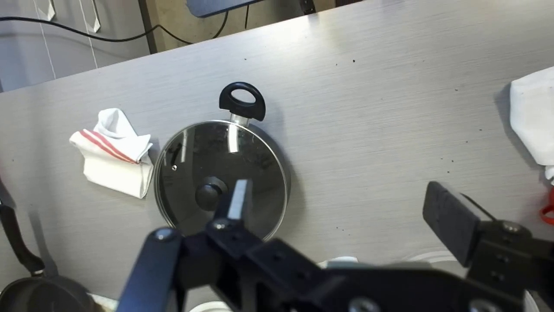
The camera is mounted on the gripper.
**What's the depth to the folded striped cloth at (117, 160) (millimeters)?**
About 694 mm

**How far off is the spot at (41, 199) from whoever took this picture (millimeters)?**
About 789 mm

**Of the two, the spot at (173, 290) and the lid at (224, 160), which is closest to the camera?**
The spot at (173, 290)

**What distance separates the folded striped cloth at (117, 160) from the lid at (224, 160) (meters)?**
About 0.303 m

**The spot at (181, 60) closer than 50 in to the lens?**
Yes

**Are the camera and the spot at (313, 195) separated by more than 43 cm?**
Yes

